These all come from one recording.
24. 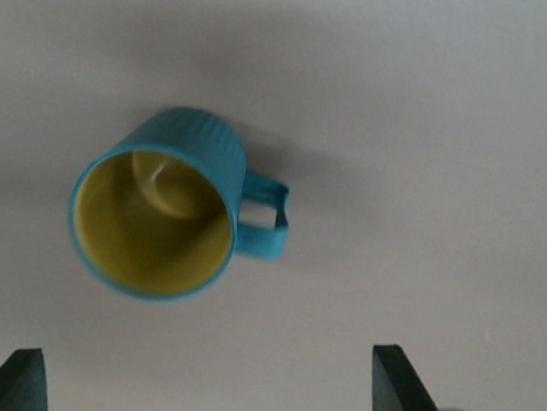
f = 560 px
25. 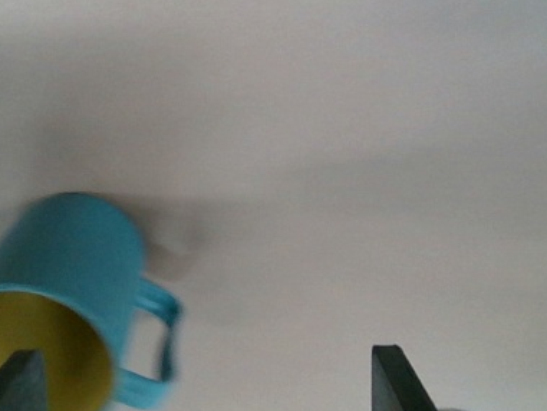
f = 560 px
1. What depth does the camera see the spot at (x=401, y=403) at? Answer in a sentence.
The image puts the spot at (x=401, y=403) at a depth of 4.9 inches.
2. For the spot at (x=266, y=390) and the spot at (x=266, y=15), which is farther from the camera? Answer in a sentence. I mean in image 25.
Between the spot at (x=266, y=390) and the spot at (x=266, y=15), the one lying at greater depth is the spot at (x=266, y=390).
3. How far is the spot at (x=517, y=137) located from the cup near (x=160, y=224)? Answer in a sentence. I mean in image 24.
The Euclidean distance from the spot at (x=517, y=137) to the cup near (x=160, y=224) measures 8.8 inches.
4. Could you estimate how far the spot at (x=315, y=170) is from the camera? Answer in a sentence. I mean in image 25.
Measured from the camera, the spot at (x=315, y=170) is 12.1 inches away.
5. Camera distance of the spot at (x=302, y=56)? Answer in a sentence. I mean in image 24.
The z-distance from the camera to the spot at (x=302, y=56) is 12.8 inches.
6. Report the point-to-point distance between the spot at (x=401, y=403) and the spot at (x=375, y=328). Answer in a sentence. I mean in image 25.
The segment joining the spot at (x=401, y=403) and the spot at (x=375, y=328) has a length of 9.3 inches.
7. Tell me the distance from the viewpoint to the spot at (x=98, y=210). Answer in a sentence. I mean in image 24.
Measured from the camera, the spot at (x=98, y=210) is 12.0 inches away.
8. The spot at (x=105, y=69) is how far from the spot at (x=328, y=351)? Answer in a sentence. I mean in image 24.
A straight line from the spot at (x=328, y=351) to the spot at (x=105, y=69) would be 9.6 inches long.
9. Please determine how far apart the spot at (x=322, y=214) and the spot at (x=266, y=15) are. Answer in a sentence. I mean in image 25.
distance from the spot at (x=322, y=214) to the spot at (x=266, y=15) is roughly 4.5 inches
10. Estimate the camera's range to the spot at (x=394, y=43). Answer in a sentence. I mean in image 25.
The estimated depth of the spot at (x=394, y=43) from the camera is 11.0 inches.
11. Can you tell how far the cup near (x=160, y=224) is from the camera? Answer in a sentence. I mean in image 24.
The z-distance from the camera to the cup near (x=160, y=224) is 13.7 inches.
